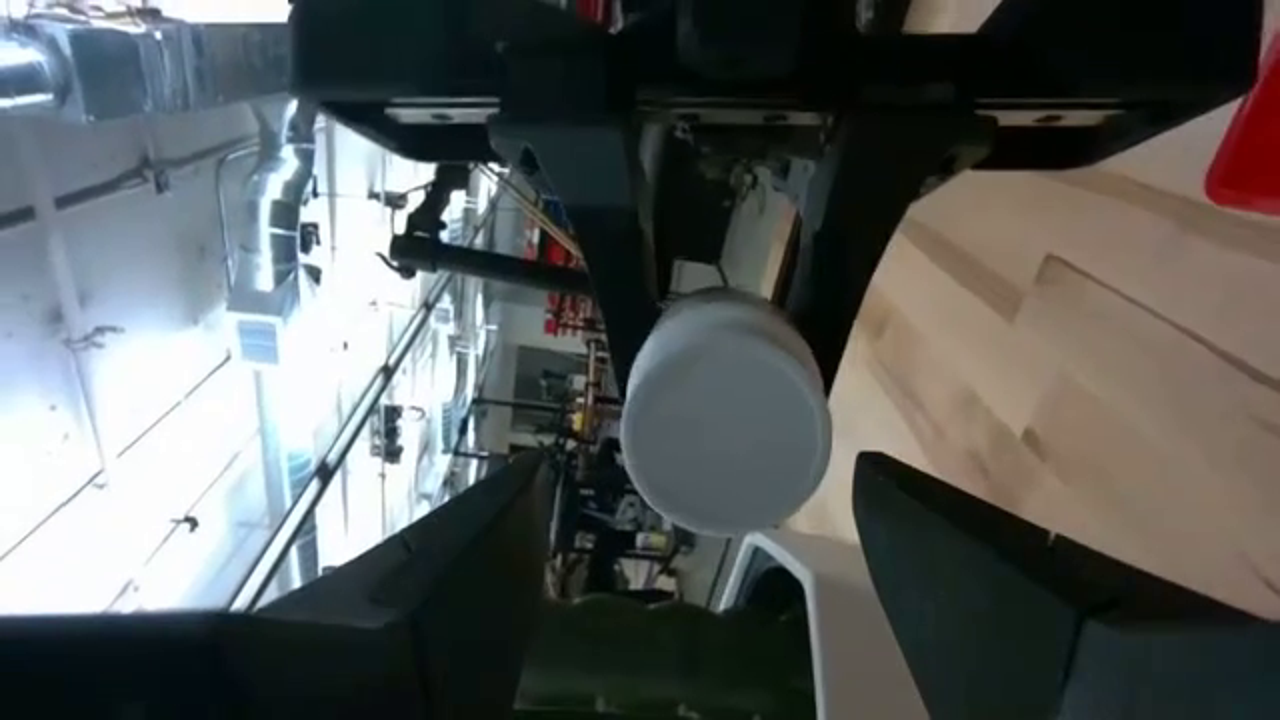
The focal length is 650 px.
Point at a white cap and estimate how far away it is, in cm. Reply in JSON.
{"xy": [727, 417], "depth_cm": 10.6}
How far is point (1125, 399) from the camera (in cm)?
27.4
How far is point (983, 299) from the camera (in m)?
0.373
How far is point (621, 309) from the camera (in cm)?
14.7
